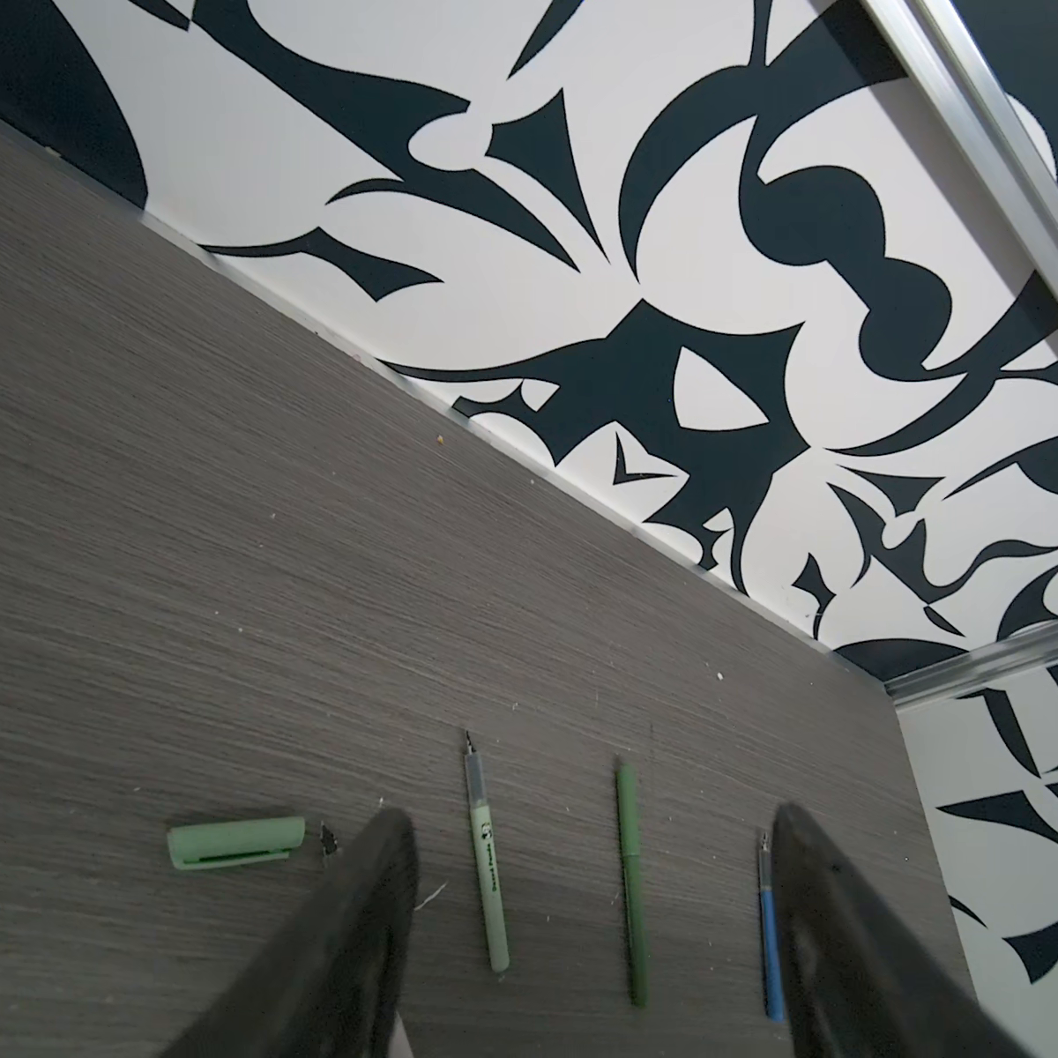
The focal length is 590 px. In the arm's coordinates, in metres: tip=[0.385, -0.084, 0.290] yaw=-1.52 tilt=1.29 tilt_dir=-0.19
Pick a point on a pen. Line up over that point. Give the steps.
Pen: pixel (472, 758)
Going straight down, the gripper lands at: (162, 996)
Error right in the picture ≈ 0.127 m
Error up in the picture ≈ 0.119 m
Picture right, in the arm's axes = (cos(yaw), sin(yaw)) = (cos(-1.52), sin(-1.52)) = (0.051, -0.999)
Picture up, in the arm's axes = (-sin(yaw), cos(yaw)) = (0.999, 0.051)
Move = error right × picture right + error up × picture up = 0.127 × (0.051, -0.999) + 0.119 × (0.999, 0.051) = (0.125, -0.121) m
Target = tip + move = (0.385, -0.084) + (0.125, -0.121) = (0.510, -0.205) m
Distance to move = √(0.125² + (-0.121)²) = 0.174 m
Lined up before moving (within 0.02 m)? 0.174 ≥ 0.02, so no
